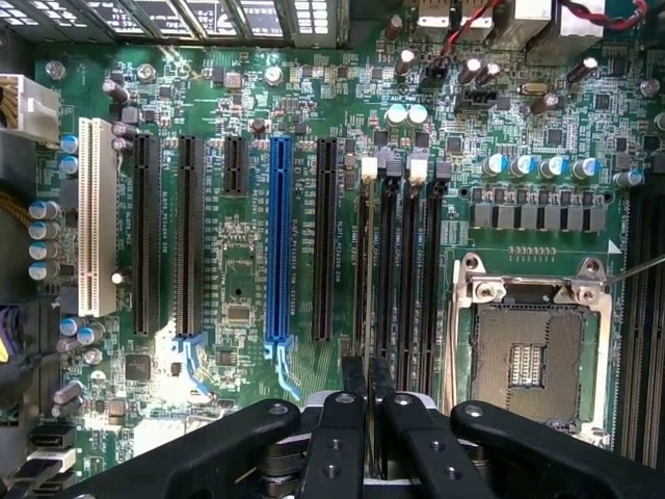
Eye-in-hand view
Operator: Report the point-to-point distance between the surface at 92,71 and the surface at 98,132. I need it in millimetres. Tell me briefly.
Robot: Estimated: 35 mm.
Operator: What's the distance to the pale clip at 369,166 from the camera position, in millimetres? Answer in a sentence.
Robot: I'd say 169 mm.
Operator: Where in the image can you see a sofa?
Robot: This image doesn't seem to have a sofa in it.
